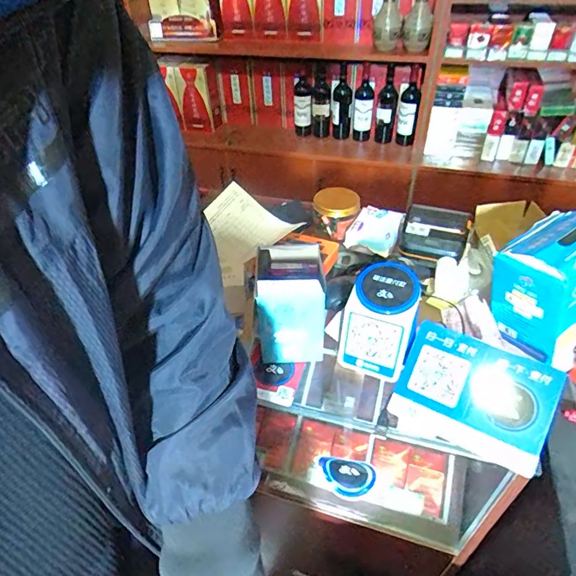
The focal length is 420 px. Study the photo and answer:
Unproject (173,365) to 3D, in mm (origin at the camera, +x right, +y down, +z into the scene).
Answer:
(-82, 55, 299)

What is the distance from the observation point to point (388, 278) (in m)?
0.50

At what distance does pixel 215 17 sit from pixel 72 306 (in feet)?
5.68

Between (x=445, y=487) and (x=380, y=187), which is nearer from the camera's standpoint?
(x=445, y=487)

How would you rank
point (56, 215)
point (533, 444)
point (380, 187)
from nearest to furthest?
point (56, 215) → point (533, 444) → point (380, 187)

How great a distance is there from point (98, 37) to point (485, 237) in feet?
2.06

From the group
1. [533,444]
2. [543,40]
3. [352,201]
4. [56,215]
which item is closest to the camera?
[56,215]

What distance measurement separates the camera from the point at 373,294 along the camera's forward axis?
502mm

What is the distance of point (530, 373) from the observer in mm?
463

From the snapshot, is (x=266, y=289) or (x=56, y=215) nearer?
(x=56, y=215)

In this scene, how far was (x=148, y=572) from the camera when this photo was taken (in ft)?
1.13

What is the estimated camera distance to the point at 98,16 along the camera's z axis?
0.675 ft

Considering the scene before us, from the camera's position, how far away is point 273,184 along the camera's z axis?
1835 millimetres

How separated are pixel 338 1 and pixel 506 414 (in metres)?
1.47

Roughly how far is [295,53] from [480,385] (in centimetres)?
147.0

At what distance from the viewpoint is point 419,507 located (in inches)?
25.38

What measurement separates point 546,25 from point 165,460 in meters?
1.40

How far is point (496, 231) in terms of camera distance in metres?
0.67

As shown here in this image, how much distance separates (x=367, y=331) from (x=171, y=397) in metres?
0.27

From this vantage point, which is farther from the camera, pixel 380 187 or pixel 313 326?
pixel 380 187

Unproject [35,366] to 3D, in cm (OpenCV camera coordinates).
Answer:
(-11.4, 3.5, 18.8)

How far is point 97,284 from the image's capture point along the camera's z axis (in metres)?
0.22

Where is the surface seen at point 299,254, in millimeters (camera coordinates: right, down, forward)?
(16, -47, 581)
